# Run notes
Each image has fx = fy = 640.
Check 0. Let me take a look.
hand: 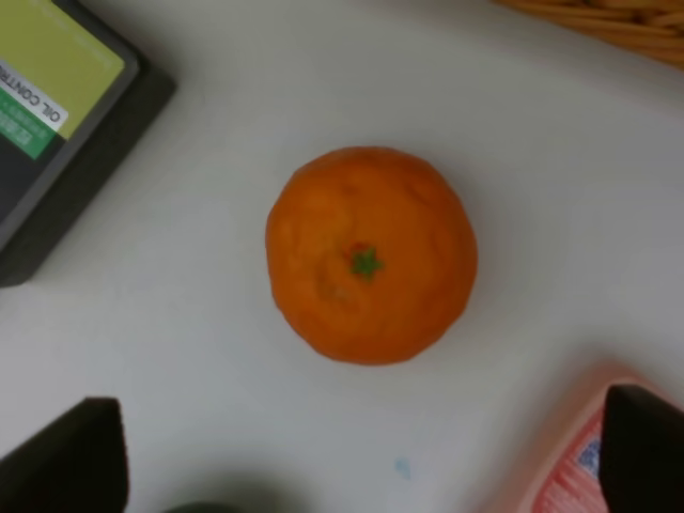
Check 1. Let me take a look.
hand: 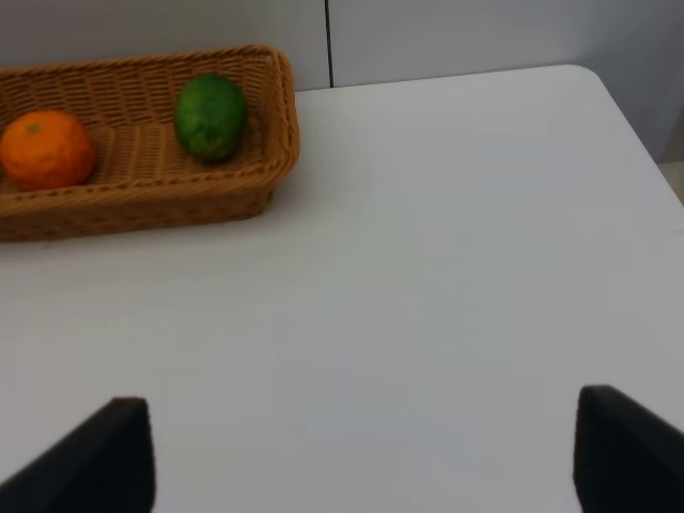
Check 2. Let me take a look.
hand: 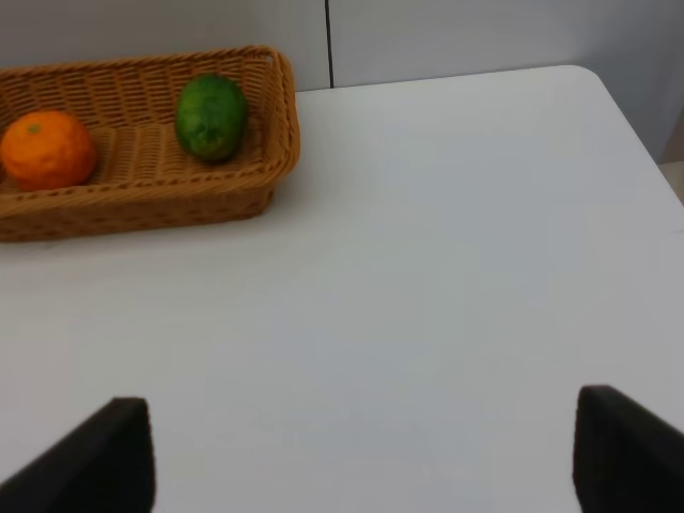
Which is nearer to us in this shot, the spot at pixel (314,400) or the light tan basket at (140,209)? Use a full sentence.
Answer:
Between the spot at pixel (314,400) and the light tan basket at (140,209), the lens is nearest to the spot at pixel (314,400).
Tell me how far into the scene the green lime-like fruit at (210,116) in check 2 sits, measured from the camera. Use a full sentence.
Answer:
The green lime-like fruit at (210,116) in check 2 lies at roughly 19.2 in from the camera.
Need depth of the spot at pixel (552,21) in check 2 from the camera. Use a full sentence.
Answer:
By my estimate, the spot at pixel (552,21) in check 2 is 23.1 in from the camera.
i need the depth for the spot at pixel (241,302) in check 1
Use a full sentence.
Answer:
The depth of the spot at pixel (241,302) in check 1 is 17.7 in.
